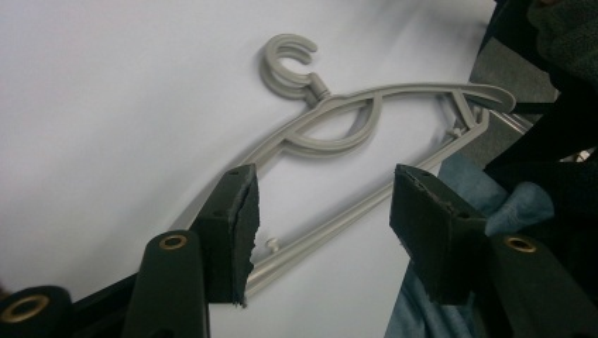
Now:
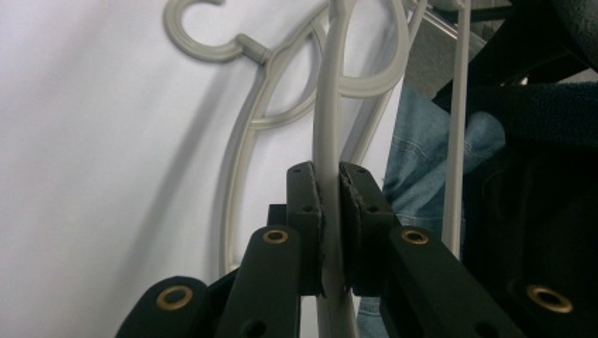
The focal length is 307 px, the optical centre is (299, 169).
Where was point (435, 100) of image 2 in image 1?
[485, 170]
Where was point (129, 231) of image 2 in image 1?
hidden
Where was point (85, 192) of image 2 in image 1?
[189, 169]
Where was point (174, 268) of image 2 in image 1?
hidden
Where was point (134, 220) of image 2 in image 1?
hidden
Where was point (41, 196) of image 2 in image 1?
[161, 165]
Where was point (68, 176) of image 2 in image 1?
[181, 155]
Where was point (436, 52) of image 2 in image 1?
[491, 138]
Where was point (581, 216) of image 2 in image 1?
out of view
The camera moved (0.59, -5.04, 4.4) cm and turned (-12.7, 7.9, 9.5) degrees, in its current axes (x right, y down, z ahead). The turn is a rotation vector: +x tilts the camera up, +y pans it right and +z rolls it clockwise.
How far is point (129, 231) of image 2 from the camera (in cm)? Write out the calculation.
In image 1: hidden, so can't triangulate
Depth by eye ~ 19.2 cm
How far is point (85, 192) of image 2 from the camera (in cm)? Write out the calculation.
In image 1: (189, 169)
Lens distortion: small
Corrected for the turn = (189, 169) rotated by (12.7, -7.9, -9.5) degrees = (132, 122)
Shift in y = 122 - 192 = -70 px
Pixels from centre = 122 - 169 = -47 px
Depth = (focal length * move down - pixels from centre * move ahead) / shift = (307 * (-5.04) - (-47) * 4.4) / (-70) = (-1547.28 - (-206.8)) / (-70) = -1340.48 / (-70) = 19.1 cm
